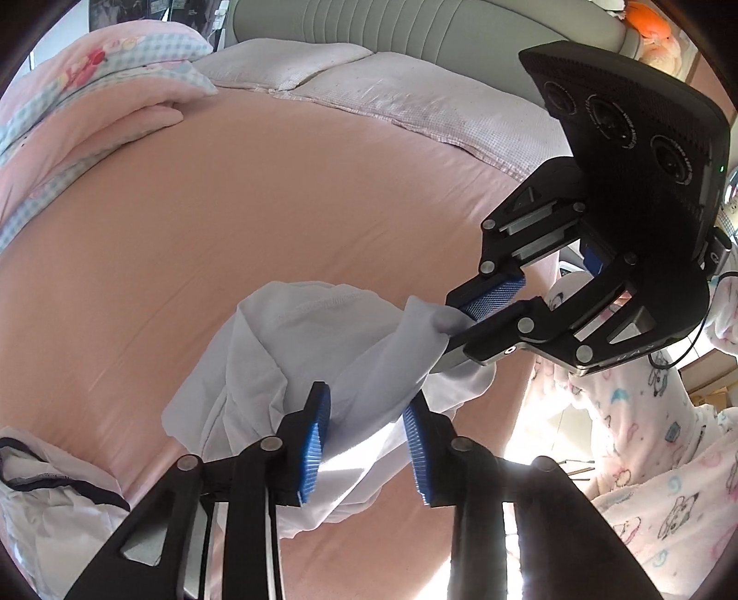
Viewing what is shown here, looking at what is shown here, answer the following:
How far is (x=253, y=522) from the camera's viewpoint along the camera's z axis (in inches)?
1.93

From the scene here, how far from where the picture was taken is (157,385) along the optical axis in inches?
7.71

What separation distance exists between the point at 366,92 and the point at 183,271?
1.730ft

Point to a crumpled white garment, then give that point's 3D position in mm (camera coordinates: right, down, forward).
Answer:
[276,333], at (-51, 10, 158)

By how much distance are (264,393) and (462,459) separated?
10.7cm

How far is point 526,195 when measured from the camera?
0.12 meters

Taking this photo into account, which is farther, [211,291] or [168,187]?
[168,187]

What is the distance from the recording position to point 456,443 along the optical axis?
8.0 cm

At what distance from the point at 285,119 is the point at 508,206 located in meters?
0.51

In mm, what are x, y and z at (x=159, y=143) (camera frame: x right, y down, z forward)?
(-417, -348, 378)

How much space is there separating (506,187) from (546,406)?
359mm

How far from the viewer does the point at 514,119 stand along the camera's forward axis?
422 mm

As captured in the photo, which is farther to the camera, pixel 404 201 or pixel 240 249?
pixel 404 201

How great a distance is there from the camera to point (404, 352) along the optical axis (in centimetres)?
11.4

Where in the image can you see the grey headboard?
(415, 27)

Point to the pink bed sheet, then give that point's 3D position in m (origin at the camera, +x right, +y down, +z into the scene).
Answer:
[184,230], at (-0.217, -0.101, 0.279)

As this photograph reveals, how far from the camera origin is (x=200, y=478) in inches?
2.44

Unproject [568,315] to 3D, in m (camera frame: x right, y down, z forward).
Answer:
(0.070, 0.000, 0.079)

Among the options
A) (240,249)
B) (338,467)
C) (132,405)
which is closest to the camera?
(338,467)

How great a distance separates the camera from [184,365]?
0.688 feet
